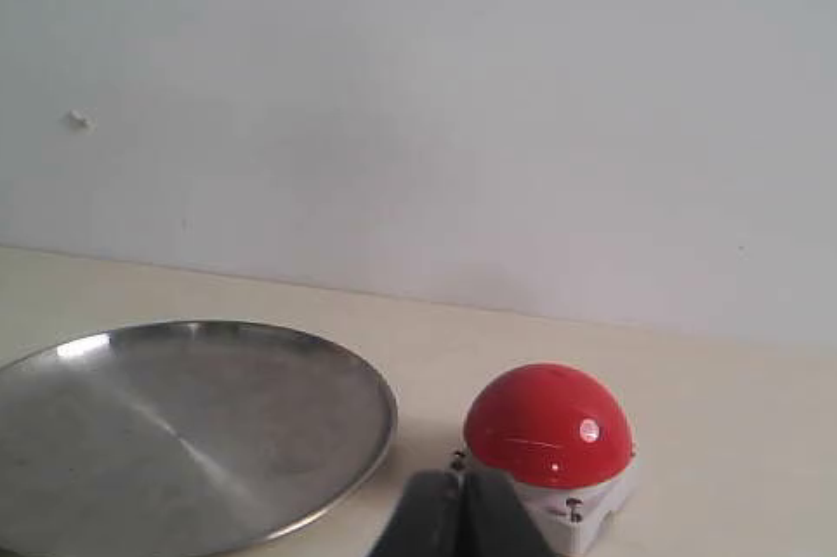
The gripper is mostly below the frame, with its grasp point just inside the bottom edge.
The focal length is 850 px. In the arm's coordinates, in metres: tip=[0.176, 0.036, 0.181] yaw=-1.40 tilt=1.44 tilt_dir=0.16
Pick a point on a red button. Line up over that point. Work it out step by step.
Red button: at (549, 427)
Going straight down, the gripper lands: below the image
Offset right in the image ≈ 0.057 m
Offset up in the image ≈ 0.259 m
Image right, in the arm's axes = (cos(yaw), sin(yaw)) = (cos(-1.40), sin(-1.40)) = (0.170, -0.985)
Image up, in the arm's axes = (-sin(yaw), cos(yaw)) = (0.985, 0.170)
Move = offset right × image right + offset up × image up = 0.057 × (0.170, -0.985) + 0.259 × (0.985, 0.170) = (0.265, -0.012) m
New position = tip + move = (0.176, 0.036) + (0.265, -0.012) = (0.441, 0.024) m
Distance to move = √(0.265² + (-0.012)²) = 0.265 m
Lined up before moving (within 0.02 m)? 0.265 ≥ 0.02, so no
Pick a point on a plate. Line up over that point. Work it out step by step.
Plate: at (9, 504)
Going straight down, the gripper lands: below the image
Offset right in the image ≈ -0.216 m
Offset up in the image ≈ 0.251 m
Image right, in the arm's axes = (cos(yaw), sin(yaw)) = (cos(-1.40), sin(-1.40)) = (0.170, -0.985)
Image up, in the arm's axes = (-sin(yaw), cos(yaw)) = (0.985, 0.170)
Move = offset right × image right + offset up × image up = -0.216 × (0.170, -0.985) + 0.251 × (0.985, 0.170) = (0.211, 0.255) m
New position = tip + move = (0.176, 0.036) + (0.211, 0.255) = (0.387, 0.291) m
Distance to move = √(0.211² + 0.255²) = 0.331 m
Lined up before moving (within 0.02 m)? 0.331 ≥ 0.02, so no
